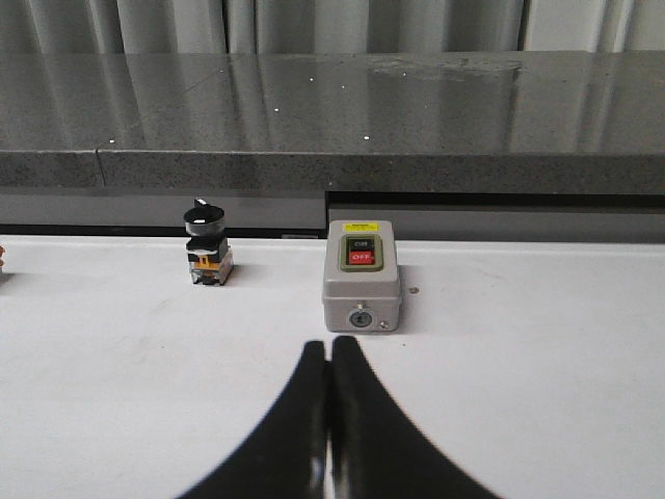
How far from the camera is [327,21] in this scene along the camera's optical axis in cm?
104.8

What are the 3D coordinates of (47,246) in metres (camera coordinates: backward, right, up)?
(-0.526, -0.287, -0.010)

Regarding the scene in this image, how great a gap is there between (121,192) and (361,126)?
0.260 m

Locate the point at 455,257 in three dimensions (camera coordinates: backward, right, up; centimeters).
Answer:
(-49.0, 12.1, -1.9)

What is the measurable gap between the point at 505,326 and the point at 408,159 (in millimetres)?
172

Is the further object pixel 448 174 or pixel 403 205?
pixel 403 205

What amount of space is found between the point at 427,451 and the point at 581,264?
1.499 ft

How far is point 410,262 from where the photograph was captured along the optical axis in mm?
483

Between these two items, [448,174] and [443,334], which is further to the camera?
[448,174]

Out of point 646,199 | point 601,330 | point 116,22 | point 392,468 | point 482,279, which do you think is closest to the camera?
point 392,468

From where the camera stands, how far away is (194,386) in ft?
1.149

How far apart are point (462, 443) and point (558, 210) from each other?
11.26 inches

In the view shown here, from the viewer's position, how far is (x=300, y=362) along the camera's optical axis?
0.099 m

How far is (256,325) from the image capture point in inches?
15.96

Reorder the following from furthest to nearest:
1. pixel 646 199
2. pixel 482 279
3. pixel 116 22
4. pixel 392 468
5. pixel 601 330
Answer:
pixel 116 22, pixel 646 199, pixel 482 279, pixel 601 330, pixel 392 468

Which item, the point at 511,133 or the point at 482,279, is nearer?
the point at 482,279

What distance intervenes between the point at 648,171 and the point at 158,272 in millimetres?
452

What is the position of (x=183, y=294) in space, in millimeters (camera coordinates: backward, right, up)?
(-444, -126, -50)

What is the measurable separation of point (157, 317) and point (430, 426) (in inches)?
9.12

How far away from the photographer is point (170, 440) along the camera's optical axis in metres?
0.311

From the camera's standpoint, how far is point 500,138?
1.651 feet

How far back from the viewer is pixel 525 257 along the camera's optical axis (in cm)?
48.7

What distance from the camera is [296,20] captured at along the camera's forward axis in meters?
1.041
